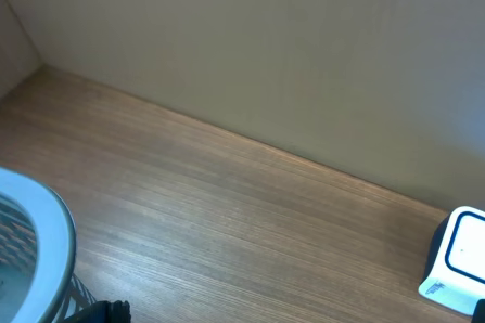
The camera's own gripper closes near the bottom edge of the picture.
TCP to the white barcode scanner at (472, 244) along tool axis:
31.8 cm
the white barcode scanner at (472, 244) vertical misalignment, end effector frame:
Down 19.0 cm
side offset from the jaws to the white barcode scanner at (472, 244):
Right 23.4 cm
